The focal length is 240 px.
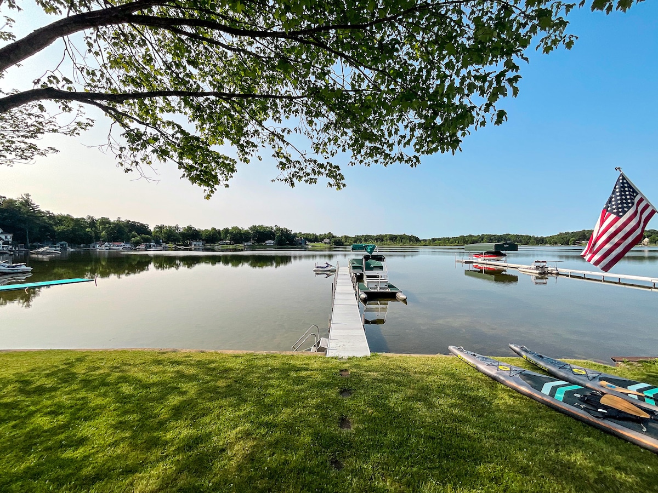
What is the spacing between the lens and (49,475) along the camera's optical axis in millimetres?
2389

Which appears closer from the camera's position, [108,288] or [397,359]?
[397,359]

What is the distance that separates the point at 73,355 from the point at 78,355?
13 centimetres

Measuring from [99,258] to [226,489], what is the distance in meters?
66.7

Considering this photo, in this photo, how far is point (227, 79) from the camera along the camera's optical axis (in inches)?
248

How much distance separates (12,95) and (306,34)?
467cm

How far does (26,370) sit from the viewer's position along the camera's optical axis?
15.9 feet

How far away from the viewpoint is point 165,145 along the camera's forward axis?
5973 millimetres

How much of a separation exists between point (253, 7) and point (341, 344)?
338 inches

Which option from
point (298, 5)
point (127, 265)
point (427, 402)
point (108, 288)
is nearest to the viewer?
point (298, 5)

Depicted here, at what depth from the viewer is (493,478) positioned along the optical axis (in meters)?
2.50

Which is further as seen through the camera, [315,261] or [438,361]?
[315,261]

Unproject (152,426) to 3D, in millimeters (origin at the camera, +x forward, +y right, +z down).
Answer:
(3121, -2313, 2371)

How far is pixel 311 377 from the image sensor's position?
4.72 m

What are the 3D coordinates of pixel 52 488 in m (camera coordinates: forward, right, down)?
(2.25, -2.61, 2.29)

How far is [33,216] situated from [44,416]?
103 m

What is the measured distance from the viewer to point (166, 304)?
52.4 ft

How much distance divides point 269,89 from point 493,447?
8.39 metres

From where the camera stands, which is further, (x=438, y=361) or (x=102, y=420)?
(x=438, y=361)

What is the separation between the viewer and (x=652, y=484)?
8.16ft

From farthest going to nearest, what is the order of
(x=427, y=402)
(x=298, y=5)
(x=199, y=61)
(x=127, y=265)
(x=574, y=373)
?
(x=127, y=265)
(x=199, y=61)
(x=574, y=373)
(x=427, y=402)
(x=298, y=5)

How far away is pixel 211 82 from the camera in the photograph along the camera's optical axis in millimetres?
6516

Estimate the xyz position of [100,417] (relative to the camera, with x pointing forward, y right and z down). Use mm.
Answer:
(3297, -3173, 2367)
